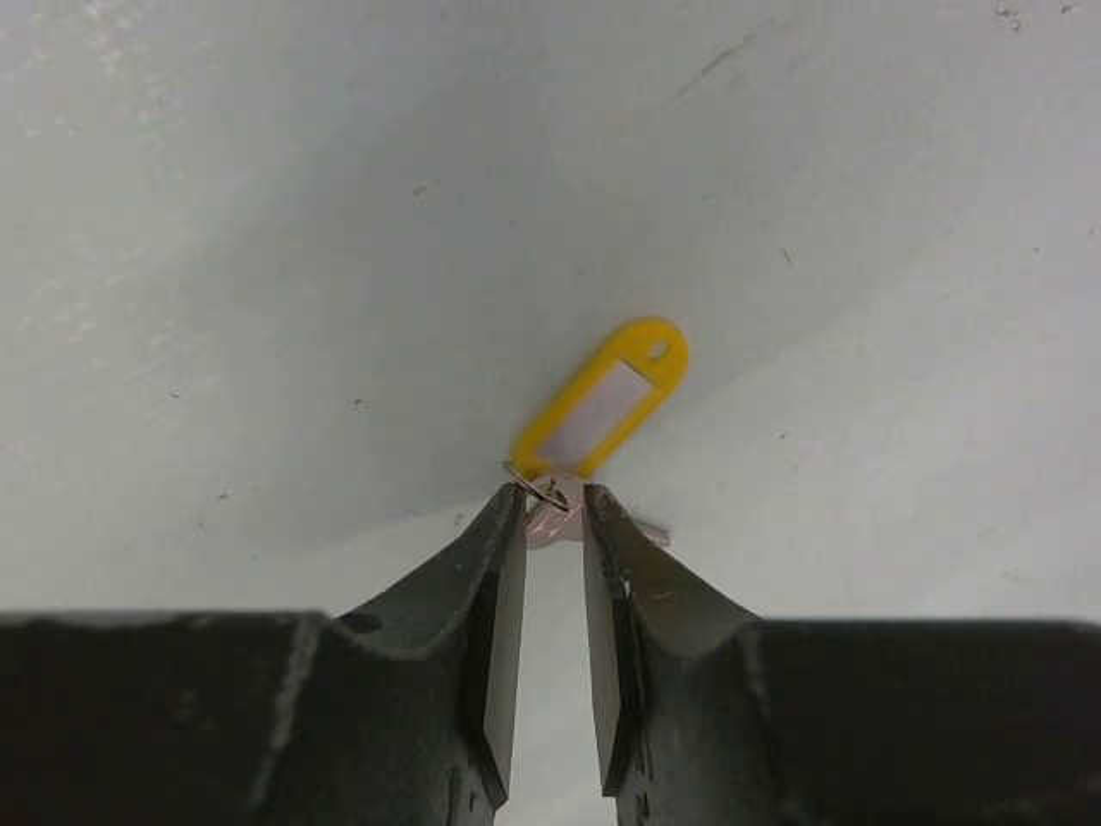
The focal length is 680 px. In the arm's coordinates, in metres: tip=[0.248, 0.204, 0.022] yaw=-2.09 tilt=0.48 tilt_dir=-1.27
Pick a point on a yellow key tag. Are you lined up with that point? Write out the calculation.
Yellow key tag: at (637, 369)
Spot straight below the gripper: (549, 486)
Gap right in the picture ≈ 0.021 m
Gap up in the picture ≈ 0.026 m
Picture right, in the arm's axes = (cos(yaw), sin(yaw)) = (cos(-2.09), sin(-2.09)) = (-0.496, -0.868)
Picture up, in the arm's axes = (-sin(yaw), cos(yaw)) = (0.868, -0.496)
Move = gap right × picture right + gap up × picture up = 0.021 × (-0.496, -0.868) + 0.026 × (0.868, -0.496) = (0.012, -0.031) m
Target = tip + move = (0.248, 0.204) + (0.012, -0.031) = (0.260, 0.173) m
Distance to move = √(0.012² + (-0.031)²) = 0.033 m
Lined up (within 0.02 m)? 0.033 ≥ 0.02, so no
